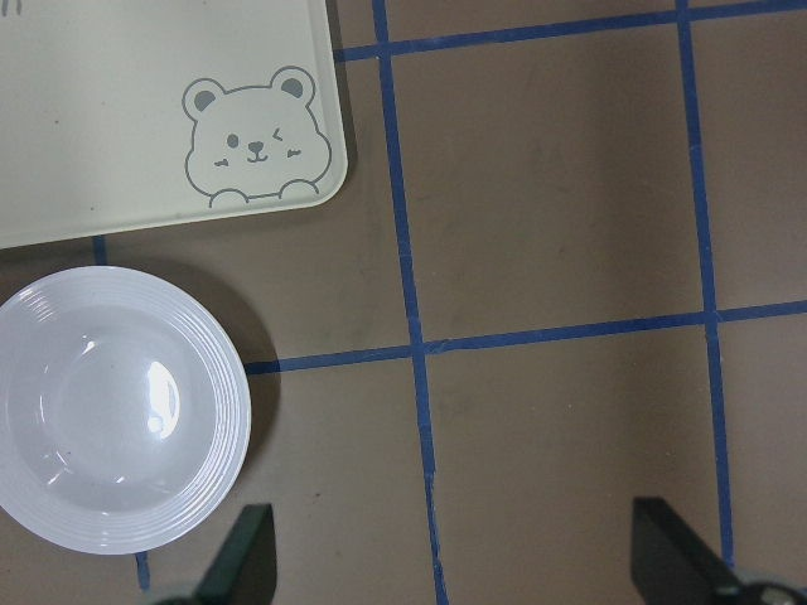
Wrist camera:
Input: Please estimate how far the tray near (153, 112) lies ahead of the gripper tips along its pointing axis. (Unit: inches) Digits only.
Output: 12.7
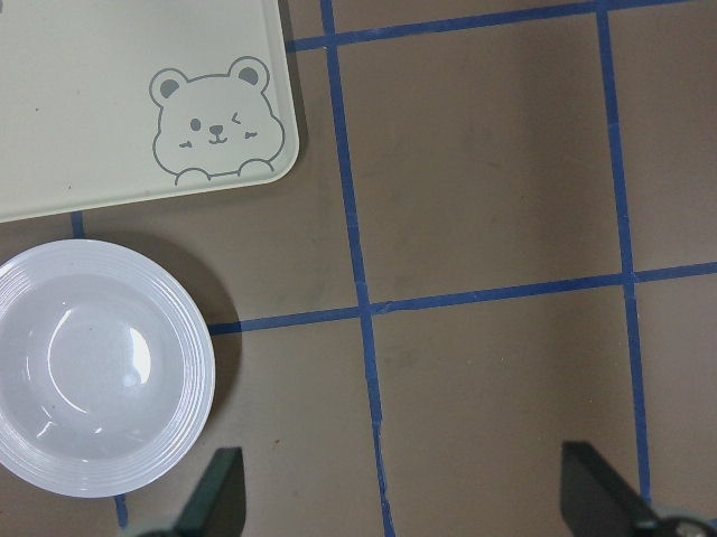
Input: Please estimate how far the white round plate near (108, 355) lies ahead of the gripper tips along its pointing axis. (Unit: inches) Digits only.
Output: 12.0
